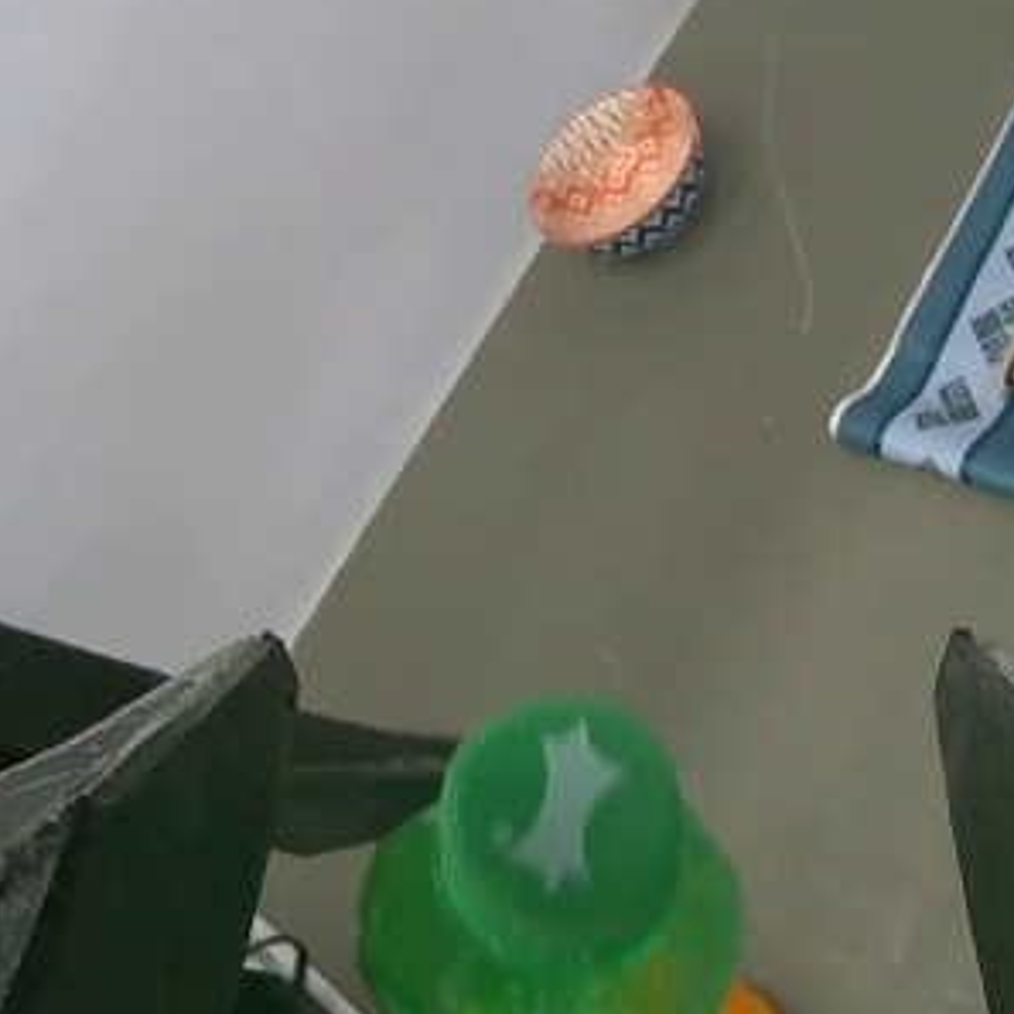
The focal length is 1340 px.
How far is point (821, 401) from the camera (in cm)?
70.5
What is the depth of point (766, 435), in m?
0.714
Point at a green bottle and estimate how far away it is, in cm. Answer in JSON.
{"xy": [554, 913], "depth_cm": 16.9}
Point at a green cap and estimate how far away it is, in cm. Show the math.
Location: (561, 810)
Edges: (561, 701), (561, 954)
Span in pixels = 954 - 701 = 253 px
True span ≈ 3.2 cm
Depth = focal length · true span / span in pixels = 1340 · 3.2 / 253 = 16.9 cm
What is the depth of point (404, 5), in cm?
83.3
